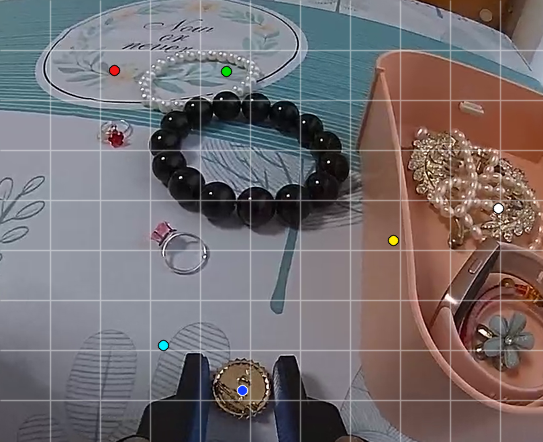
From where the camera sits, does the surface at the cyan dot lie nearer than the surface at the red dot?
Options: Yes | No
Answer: Yes
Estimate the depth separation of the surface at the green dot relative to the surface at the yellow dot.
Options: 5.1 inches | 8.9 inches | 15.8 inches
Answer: 5.1 inches
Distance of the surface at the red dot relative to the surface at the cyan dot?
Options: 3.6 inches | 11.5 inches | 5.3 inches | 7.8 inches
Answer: 7.8 inches
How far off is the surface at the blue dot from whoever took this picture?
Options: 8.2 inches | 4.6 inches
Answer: 4.6 inches
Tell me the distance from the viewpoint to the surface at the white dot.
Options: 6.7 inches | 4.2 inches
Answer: 6.7 inches
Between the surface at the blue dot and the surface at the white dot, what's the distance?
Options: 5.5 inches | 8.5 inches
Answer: 5.5 inches
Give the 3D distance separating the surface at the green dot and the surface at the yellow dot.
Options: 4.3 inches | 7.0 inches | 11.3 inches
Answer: 7.0 inches
